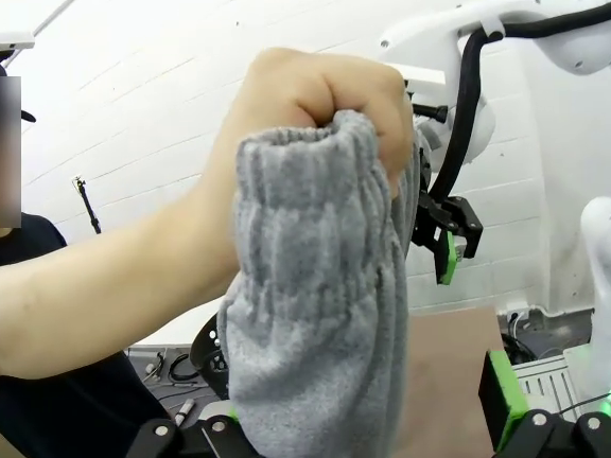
<question>Pixel (x=189, y=148): more than 400 centimeters from the lens or not? (Y/N)</question>
<answer>N</answer>
<question>If you measured straight from pixel (x=566, y=228) to pixel (x=536, y=260) with a ruler, what would you get? Measure in centimetres.</question>
<answer>22 centimeters</answer>
<question>Need depth of pixel (x=425, y=321) from the camera. Measure in centimetres.</question>
<answer>84 centimeters</answer>
<question>Estimate depth: pixel (x=566, y=228). Measure in centimetres.</question>
<answer>154 centimeters</answer>
<question>Pixel (x=75, y=219) and pixel (x=211, y=37): which one is nearer to the camera?</question>
<answer>pixel (x=211, y=37)</answer>
